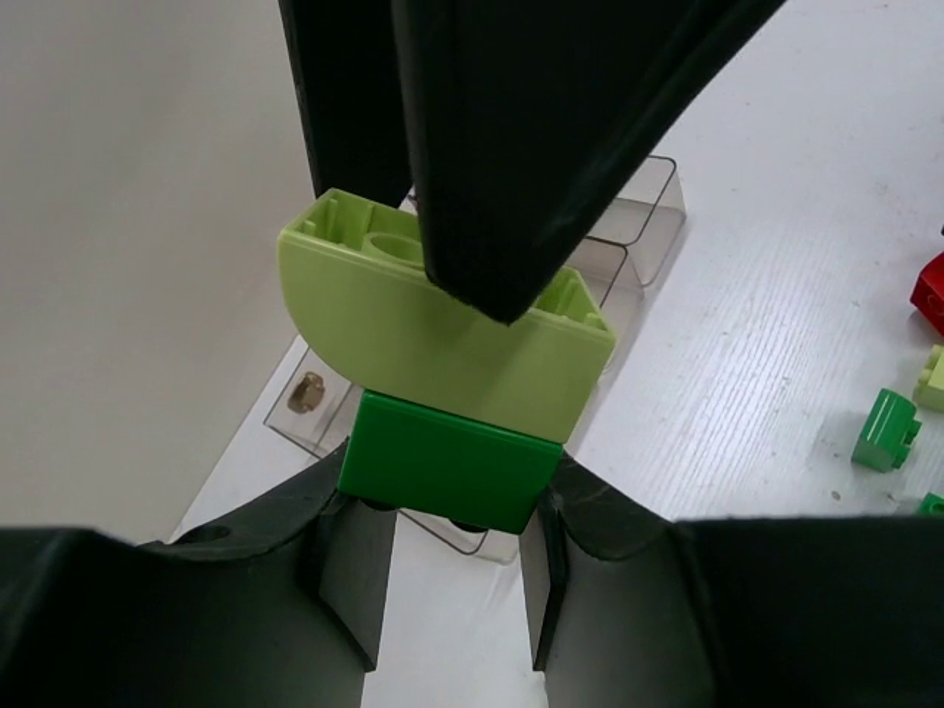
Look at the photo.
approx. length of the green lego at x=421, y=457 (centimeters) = 3.2
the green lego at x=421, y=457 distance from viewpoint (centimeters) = 9.0
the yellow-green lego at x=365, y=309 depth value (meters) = 0.078
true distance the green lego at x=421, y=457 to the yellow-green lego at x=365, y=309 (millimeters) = 26
